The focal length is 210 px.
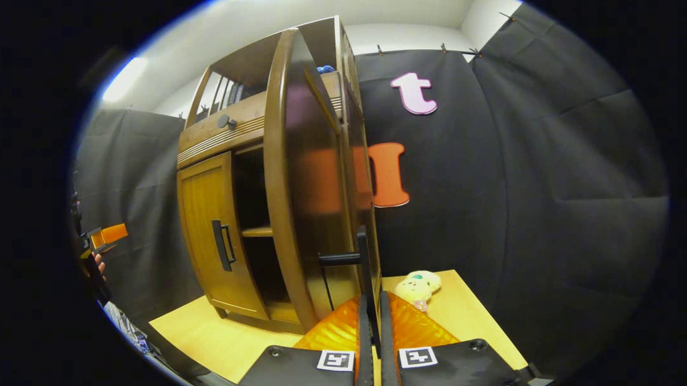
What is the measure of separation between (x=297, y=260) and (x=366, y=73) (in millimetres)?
1271

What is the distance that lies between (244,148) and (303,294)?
0.47m

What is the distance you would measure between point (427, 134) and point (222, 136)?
93.0 centimetres

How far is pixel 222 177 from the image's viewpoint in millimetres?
474

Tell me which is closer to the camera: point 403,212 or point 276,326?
point 276,326

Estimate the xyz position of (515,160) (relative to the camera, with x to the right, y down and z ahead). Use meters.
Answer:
(0.935, -0.235, 0.786)

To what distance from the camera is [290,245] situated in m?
0.12

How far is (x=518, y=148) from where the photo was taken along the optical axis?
0.77m

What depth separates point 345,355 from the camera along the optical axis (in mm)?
57

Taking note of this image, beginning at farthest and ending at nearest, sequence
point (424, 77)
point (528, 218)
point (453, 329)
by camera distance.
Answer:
point (424, 77)
point (528, 218)
point (453, 329)

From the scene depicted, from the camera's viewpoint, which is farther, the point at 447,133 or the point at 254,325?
the point at 447,133

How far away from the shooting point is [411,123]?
96.6 centimetres

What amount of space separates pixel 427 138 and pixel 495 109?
22.34 inches

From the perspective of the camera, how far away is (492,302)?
30.81 inches

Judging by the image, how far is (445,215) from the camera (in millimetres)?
897

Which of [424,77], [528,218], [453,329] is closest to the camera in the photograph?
[453,329]

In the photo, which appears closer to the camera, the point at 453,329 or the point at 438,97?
the point at 453,329

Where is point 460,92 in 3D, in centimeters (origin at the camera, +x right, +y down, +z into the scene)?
(69.8, -74.3, 94.6)

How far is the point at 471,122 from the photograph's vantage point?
3.013 ft

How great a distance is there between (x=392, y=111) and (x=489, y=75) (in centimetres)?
82.5

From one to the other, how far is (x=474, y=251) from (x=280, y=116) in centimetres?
110.6

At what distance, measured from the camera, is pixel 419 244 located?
912 millimetres

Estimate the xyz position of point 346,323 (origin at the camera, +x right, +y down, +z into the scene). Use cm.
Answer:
(0.0, 8.5, 9.2)
